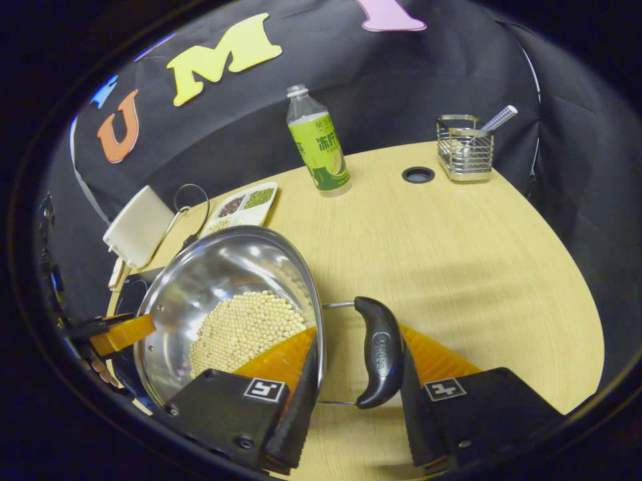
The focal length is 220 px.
From the lens, the spot at (504, 317) is about 0.129 meters away.
From the lens, the spot at (357, 223) is about 0.288 meters away.
From the lens, the spot at (325, 304) is about 0.176 meters away.
